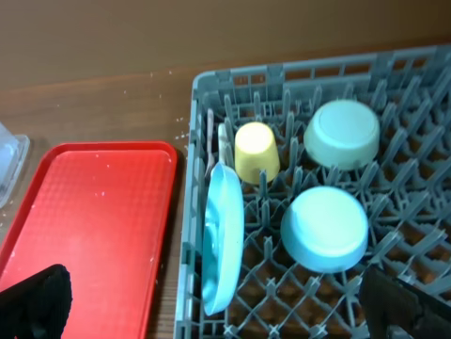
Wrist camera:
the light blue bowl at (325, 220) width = 10.7 cm.
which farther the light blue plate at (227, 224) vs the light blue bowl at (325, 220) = The light blue bowl.
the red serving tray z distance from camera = 54.8 cm.
